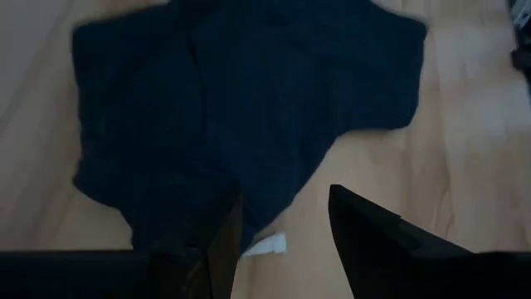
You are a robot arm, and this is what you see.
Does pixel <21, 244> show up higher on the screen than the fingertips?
No.
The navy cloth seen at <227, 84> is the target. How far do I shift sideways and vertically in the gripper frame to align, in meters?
You'd move 0.040 m to the left and 0.035 m up.
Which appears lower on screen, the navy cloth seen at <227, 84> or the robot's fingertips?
In the frame, the robot's fingertips appear lower than the navy cloth seen at <227, 84>.
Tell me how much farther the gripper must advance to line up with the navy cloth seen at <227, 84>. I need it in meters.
0.103 m.
